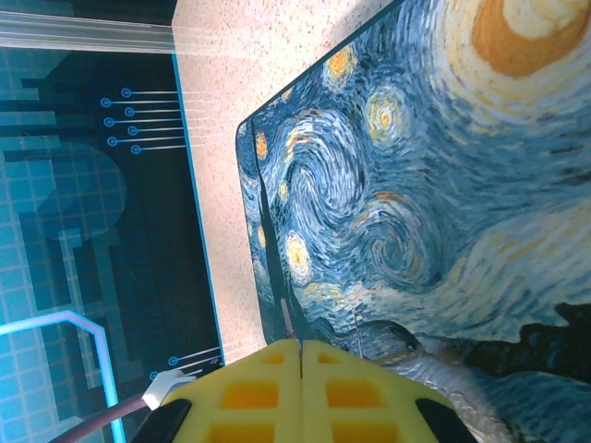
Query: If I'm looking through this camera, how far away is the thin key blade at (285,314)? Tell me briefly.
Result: 173 millimetres or so.
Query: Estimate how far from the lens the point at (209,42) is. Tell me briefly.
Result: The depth is 468 millimetres.
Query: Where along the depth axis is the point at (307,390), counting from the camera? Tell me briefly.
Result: Approximately 66 millimetres.
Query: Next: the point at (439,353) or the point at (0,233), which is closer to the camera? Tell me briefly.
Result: The point at (439,353), by the look of it.
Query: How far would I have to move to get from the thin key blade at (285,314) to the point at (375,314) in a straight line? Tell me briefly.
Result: 71 millimetres
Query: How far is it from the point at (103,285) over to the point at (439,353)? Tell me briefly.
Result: About 713 millimetres apart.
